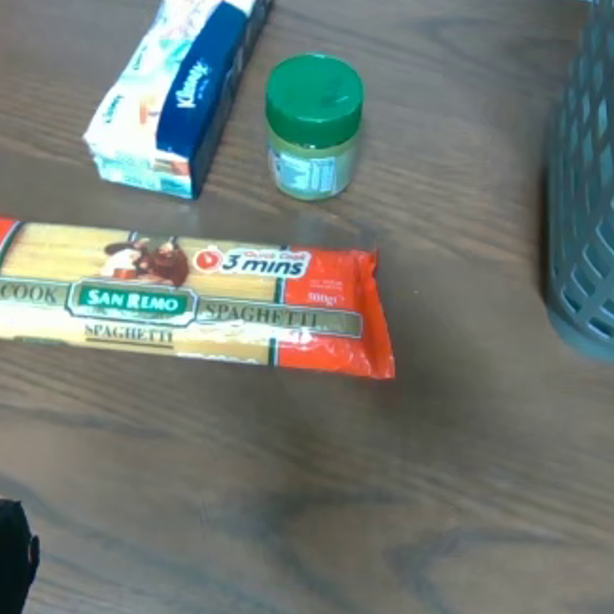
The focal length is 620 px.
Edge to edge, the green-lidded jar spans 6 cm.
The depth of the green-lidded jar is 41 cm.
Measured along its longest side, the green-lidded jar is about 10 cm.
